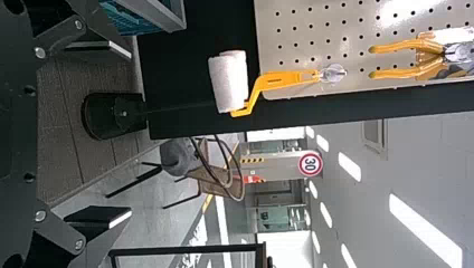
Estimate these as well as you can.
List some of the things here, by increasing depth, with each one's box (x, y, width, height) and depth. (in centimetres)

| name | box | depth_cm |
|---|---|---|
| yellow handled pliers | [369, 39, 105, 40] | 34.3 |
| blue plastic crate | [99, 0, 71, 36] | 35.8 |
| white metal pegboard | [255, 0, 219, 99] | 44.2 |
| speed limit sign | [298, 153, 25, 23] | 475.2 |

